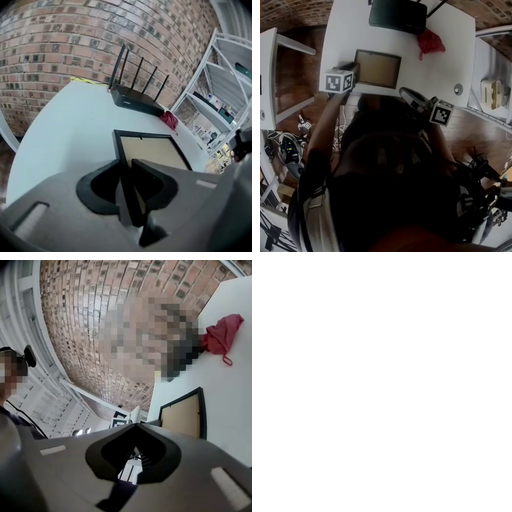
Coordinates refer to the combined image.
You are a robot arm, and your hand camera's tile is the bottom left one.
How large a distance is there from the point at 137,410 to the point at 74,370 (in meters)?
1.353

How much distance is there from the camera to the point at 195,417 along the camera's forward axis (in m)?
0.140

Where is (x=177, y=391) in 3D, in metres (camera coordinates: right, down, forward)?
(0.203, 0.022, 0.269)

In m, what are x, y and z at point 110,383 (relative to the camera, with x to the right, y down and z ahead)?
(-0.237, -0.036, 1.209)

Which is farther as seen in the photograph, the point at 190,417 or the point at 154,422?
the point at 154,422

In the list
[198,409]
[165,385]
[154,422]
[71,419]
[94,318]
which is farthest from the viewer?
[71,419]

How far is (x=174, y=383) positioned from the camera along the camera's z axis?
315 mm

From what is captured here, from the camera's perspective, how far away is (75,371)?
4.478ft

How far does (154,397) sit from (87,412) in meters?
4.996

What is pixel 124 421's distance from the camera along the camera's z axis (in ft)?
0.864

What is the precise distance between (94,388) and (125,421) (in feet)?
5.044

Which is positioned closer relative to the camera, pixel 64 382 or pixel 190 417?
pixel 190 417

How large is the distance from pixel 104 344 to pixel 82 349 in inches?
14.24

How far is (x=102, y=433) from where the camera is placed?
0.076 m

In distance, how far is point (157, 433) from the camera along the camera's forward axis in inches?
2.82

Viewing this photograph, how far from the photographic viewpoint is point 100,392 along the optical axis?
168.7 centimetres

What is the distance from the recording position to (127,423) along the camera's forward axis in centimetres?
25.9

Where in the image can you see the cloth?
[223, 334]
